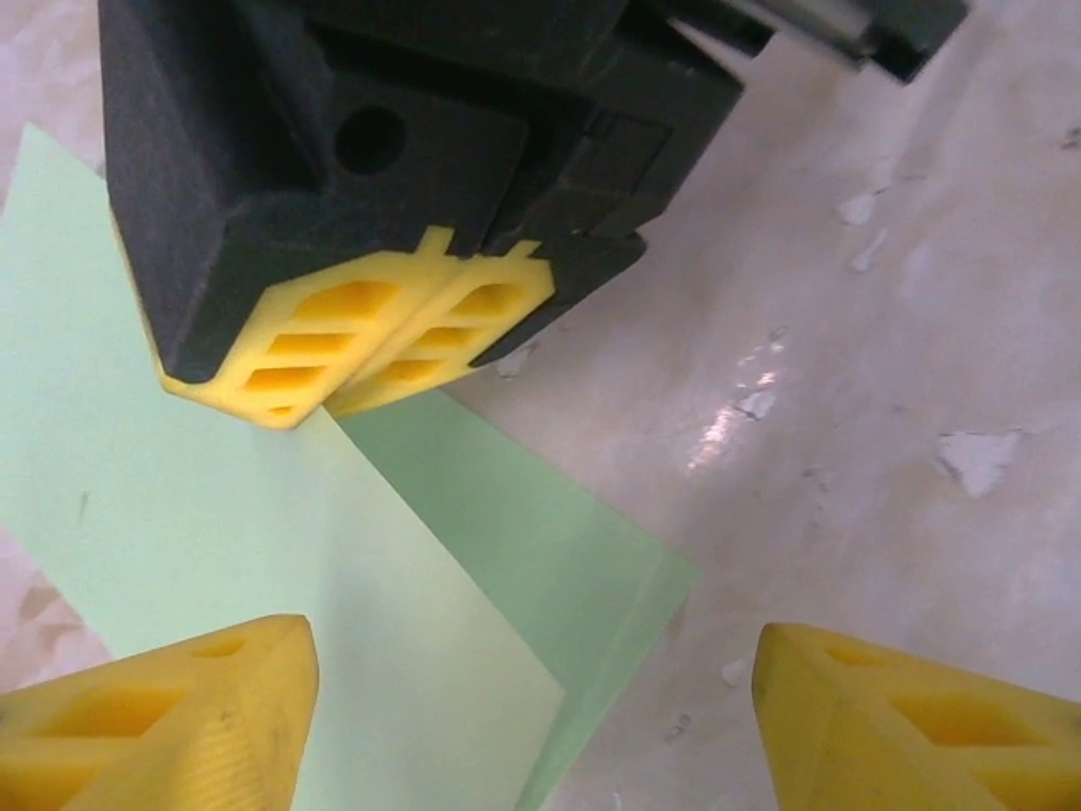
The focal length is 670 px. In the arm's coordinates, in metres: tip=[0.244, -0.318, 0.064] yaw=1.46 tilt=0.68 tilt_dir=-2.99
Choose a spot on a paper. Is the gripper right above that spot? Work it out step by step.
Paper: pixel (583, 583)
Where the gripper would land: (581, 616)
Gap right in the image: about 0.001 m
Gap up in the image: about 0.007 m
Image right, in the arm's axes = (cos(yaw), sin(yaw)) = (cos(1.46), sin(1.46)) = (0.111, 0.994)
Image up, in the arm's axes = (-sin(yaw), cos(yaw)) = (-0.994, 0.111)
Move = gap right * image right + gap up * image up = 0.001 * (0.111, 0.994) + 0.007 * (-0.994, 0.111) = (-0.007, 0.002) m
Goal = tip + move = (0.244, -0.318) + (-0.007, 0.002) = (0.237, -0.316) m
Length of the move = sqrt((-0.007)^2 + 0.002^2) = 0.007 m
Lined up (within 0.02 m)? 0.007 < 0.02, so yes
